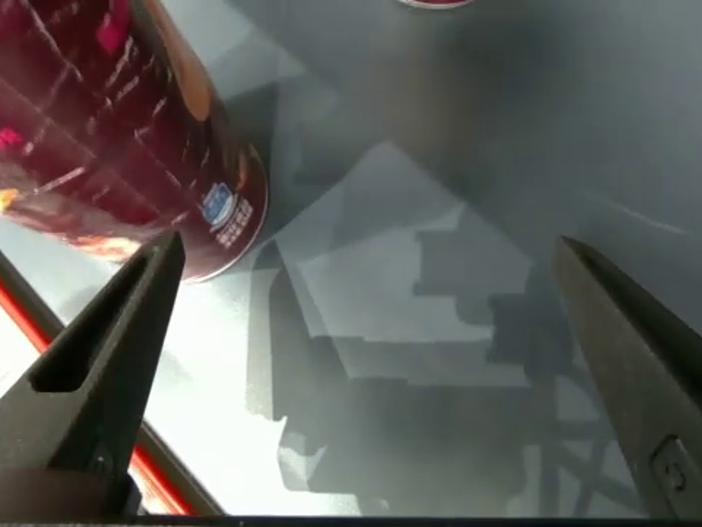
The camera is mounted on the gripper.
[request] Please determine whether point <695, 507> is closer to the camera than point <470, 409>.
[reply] Yes
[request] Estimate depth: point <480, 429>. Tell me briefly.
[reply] Around 170 millimetres.
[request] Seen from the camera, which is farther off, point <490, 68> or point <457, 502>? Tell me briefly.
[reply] Probably point <490, 68>.
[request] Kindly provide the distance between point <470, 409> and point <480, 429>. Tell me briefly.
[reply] Somewhere around 8 millimetres.
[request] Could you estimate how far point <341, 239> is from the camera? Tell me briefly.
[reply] 188 millimetres from the camera.
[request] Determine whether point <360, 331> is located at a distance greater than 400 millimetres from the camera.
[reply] No
